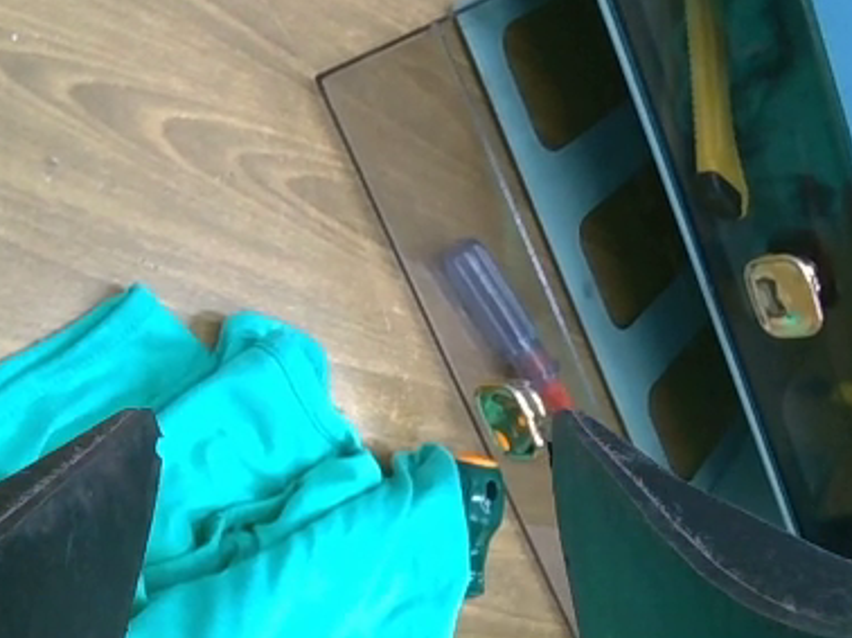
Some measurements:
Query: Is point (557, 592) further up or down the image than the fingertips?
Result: down
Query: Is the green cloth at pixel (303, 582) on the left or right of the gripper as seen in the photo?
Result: left
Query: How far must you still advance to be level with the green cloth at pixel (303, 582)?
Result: 3.6 centimeters
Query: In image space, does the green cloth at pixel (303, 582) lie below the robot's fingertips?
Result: yes
